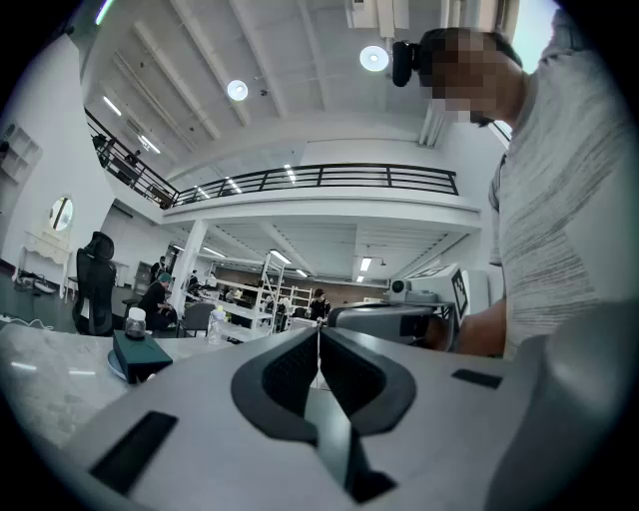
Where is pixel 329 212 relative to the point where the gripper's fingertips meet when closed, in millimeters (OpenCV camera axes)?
(153, -659, 2032)

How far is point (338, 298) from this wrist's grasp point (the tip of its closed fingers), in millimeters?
6058

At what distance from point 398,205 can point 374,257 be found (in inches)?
81.94

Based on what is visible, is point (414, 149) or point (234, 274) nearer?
point (414, 149)

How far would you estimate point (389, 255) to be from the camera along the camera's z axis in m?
3.619

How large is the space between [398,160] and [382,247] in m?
1.913

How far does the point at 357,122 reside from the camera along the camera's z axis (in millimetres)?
2997

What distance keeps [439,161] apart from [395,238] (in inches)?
79.14

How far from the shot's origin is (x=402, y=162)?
2549 mm

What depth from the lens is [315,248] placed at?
4272 millimetres

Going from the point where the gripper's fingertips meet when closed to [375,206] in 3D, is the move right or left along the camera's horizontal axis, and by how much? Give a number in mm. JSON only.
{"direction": "right", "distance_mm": 818}

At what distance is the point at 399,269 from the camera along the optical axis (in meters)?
4.532

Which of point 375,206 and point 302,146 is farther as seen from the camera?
point 302,146

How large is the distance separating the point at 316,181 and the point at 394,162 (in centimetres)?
166.1

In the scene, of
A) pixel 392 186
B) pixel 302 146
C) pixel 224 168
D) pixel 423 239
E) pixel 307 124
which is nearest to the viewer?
pixel 392 186

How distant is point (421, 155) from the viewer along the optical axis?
2539 mm

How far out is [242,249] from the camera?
479.6 cm

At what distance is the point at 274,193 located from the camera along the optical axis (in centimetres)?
236.4

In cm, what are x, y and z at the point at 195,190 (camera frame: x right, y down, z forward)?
(-382.6, -197.1, 368.8)

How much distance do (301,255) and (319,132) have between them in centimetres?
359.2

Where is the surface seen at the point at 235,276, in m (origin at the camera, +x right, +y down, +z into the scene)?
(-3.599, 1.007, 5.958)

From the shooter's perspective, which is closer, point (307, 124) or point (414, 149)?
point (414, 149)

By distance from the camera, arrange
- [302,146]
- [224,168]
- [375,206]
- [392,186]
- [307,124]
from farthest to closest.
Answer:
[224,168], [302,146], [307,124], [392,186], [375,206]

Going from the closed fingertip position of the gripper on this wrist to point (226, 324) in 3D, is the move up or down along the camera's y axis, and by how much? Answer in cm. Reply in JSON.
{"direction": "down", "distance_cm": 131.0}

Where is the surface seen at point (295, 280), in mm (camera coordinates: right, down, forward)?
(-1022, 1175, 6344)

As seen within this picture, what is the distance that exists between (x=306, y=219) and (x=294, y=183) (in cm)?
111.2

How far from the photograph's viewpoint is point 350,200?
7.007 ft
